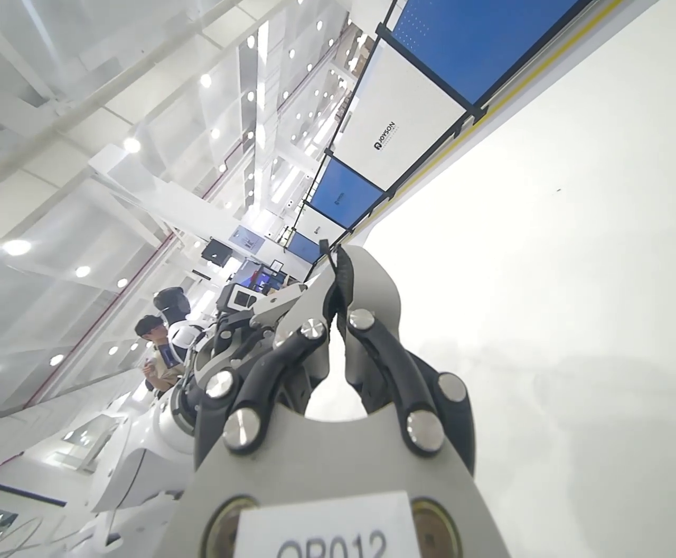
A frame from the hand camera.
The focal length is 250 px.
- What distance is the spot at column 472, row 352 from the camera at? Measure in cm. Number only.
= 22.0
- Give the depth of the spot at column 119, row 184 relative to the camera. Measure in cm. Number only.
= 403.9
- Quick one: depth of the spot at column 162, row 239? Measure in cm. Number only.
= 629.9
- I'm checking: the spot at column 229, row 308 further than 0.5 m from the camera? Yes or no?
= no
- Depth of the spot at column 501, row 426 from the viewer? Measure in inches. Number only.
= 6.6
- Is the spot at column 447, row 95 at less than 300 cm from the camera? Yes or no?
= yes
